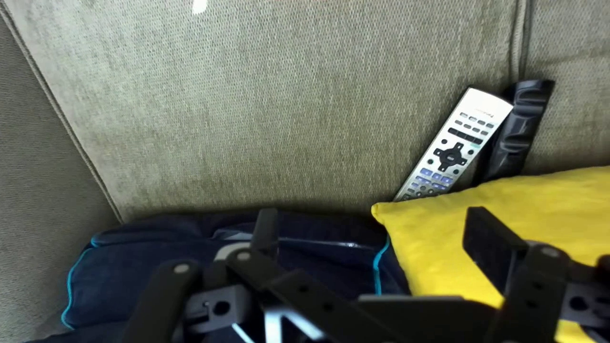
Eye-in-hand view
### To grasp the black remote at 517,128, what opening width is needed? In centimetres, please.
About 3.4 centimetres

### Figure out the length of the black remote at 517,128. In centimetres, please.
About 10.6 centimetres

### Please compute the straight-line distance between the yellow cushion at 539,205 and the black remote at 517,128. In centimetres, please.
About 8.0 centimetres

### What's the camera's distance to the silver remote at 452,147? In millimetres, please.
About 374 millimetres

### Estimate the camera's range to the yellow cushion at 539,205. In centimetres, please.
About 34.1 centimetres

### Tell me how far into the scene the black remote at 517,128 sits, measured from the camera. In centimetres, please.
About 35.8 centimetres

